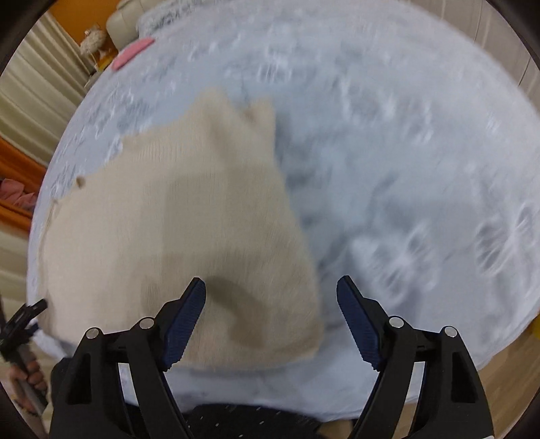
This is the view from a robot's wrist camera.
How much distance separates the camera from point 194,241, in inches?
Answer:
About 6.6 inches from the camera.
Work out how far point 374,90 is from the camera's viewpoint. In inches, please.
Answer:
Depth: 7.2 inches.
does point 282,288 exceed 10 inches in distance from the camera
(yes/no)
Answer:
No.
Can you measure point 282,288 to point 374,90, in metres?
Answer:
My estimate is 0.235 metres.
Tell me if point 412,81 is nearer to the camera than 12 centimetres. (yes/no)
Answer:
No.
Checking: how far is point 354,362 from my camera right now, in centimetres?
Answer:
It's 11.6 centimetres away.
